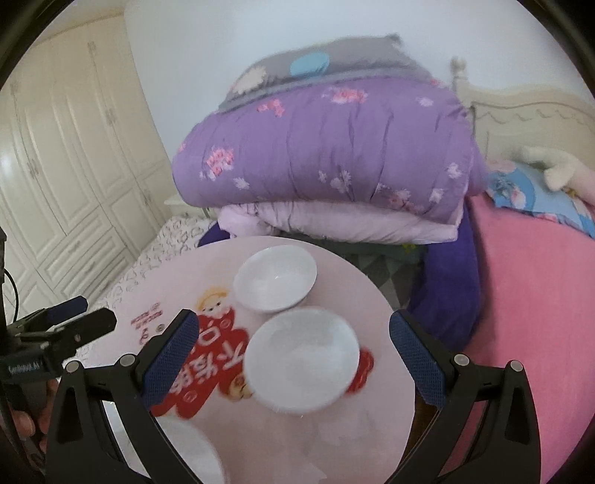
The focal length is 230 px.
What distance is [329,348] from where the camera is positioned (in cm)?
23.7

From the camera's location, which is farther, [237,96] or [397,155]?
[237,96]

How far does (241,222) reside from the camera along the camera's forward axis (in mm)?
760

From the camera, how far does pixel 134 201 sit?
160.9 centimetres

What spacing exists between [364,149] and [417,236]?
28.3 centimetres

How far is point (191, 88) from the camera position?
122.8 centimetres

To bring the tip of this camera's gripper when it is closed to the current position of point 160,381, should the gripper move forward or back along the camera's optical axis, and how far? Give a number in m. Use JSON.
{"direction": "back", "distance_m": 0.064}

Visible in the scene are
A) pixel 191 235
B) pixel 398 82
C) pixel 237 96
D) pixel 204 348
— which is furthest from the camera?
pixel 191 235

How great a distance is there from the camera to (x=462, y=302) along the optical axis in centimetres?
41.4

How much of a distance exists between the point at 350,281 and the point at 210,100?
1.524 metres

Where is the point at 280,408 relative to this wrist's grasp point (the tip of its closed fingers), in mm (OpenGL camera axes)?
(-12, -110, -40)

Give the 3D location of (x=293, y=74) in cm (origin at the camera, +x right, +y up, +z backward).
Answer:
(0.4, 56.3, -60.3)

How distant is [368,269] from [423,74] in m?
0.686

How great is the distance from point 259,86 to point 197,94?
37.64 inches

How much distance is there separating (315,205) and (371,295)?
1.353 ft

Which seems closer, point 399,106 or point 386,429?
point 386,429

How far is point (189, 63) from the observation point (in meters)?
1.078

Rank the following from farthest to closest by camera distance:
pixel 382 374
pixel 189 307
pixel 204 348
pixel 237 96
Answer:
1. pixel 237 96
2. pixel 189 307
3. pixel 204 348
4. pixel 382 374

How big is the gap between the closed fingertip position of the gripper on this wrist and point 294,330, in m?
0.137

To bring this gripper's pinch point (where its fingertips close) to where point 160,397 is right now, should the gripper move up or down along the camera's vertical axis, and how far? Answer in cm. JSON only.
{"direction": "down", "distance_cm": 2.1}

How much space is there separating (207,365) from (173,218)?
5.198ft

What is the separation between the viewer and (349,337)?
21.5 cm

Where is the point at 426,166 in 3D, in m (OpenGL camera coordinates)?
(0.271, 0.159, -0.388)

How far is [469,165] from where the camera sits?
345 mm

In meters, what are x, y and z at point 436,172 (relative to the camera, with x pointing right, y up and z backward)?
(0.293, 0.148, -0.382)

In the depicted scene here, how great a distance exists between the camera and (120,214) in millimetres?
1514
